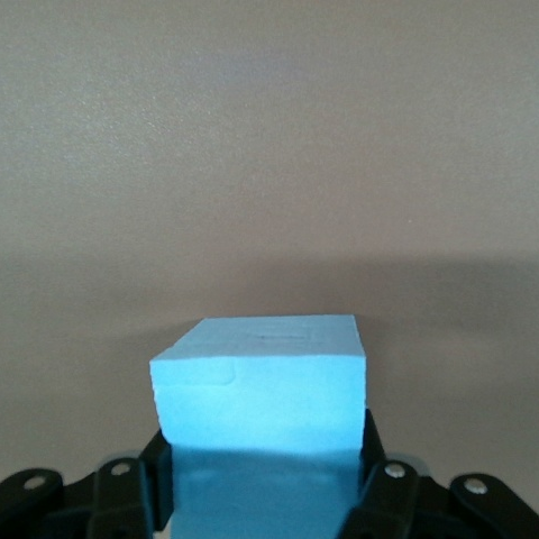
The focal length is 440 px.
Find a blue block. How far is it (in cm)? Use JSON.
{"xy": [259, 395], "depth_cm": 12.2}
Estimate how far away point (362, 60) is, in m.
0.166
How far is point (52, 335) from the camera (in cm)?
18.1
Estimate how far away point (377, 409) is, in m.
0.189
